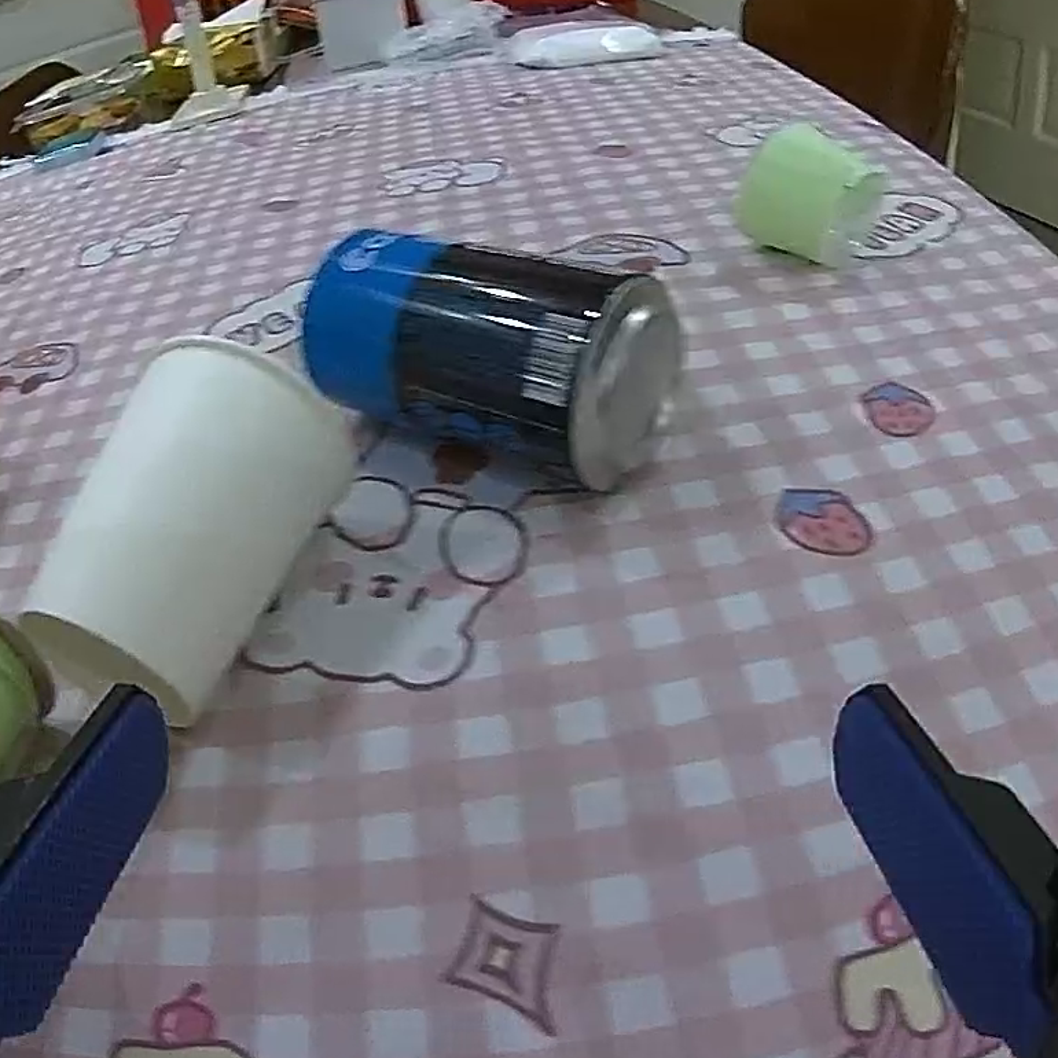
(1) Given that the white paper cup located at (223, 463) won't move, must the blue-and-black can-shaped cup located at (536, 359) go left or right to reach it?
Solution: left
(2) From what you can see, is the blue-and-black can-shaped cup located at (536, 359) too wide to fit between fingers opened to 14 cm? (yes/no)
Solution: no
